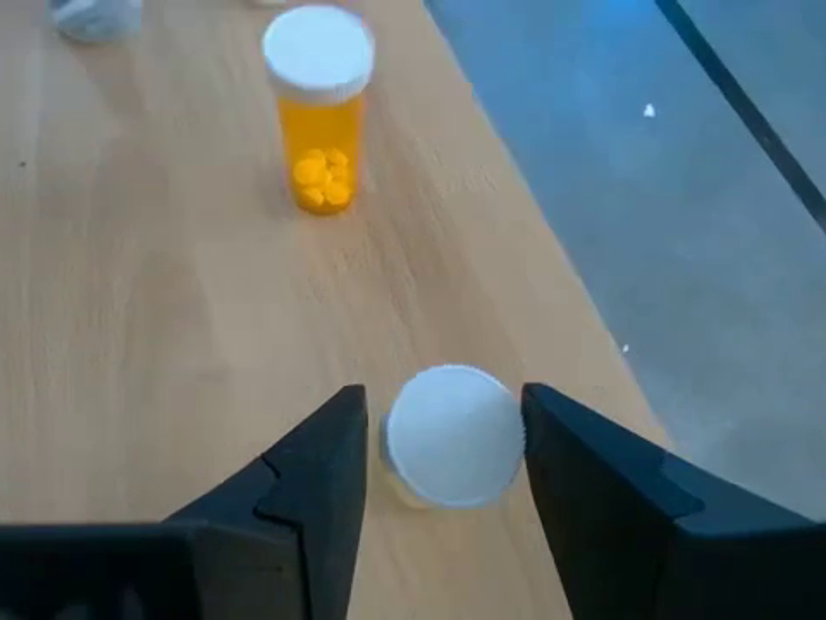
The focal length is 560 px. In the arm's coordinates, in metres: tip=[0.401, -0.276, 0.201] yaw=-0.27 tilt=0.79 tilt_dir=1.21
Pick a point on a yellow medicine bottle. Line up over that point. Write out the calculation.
Yellow medicine bottle: at (317, 40)
Where the gripper would land: (453, 406)
Gap right in the image: about -0.032 m
Gap up in the image: about 0.087 m
Image right, in the arm's axes = (cos(yaw), sin(yaw)) = (cos(-0.27), sin(-0.27)) = (0.964, -0.267)
Image up, in the arm's axes = (-sin(yaw), cos(yaw)) = (0.267, 0.964)
Move = gap right * image right + gap up * image up = -0.032 * (0.964, -0.267) + 0.087 * (0.267, 0.964) = (-0.008, 0.092) m
Goal = tip + move = (0.401, -0.276) + (-0.008, 0.092) = (0.393, -0.184) m
Distance to move = sqrt((-0.008)^2 + 0.092^2) = 0.092 m
Lined up before moving (within 0.02 m)? 0.092 >= 0.02, so no
